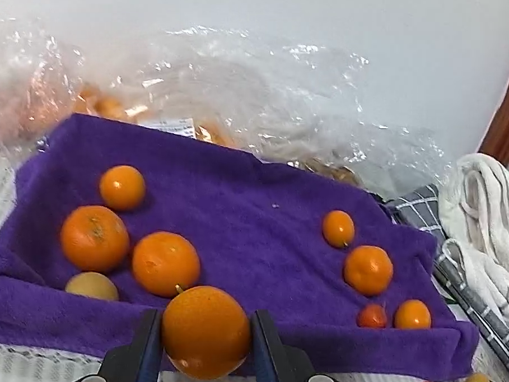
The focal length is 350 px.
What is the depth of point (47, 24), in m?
0.316
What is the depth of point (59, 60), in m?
0.285
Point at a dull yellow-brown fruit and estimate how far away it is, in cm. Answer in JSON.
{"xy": [92, 285], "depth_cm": 16.2}
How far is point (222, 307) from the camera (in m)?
0.110
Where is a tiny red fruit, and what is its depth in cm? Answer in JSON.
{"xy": [372, 316], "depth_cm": 22.6}
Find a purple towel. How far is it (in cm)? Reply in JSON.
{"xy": [245, 213], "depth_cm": 30.4}
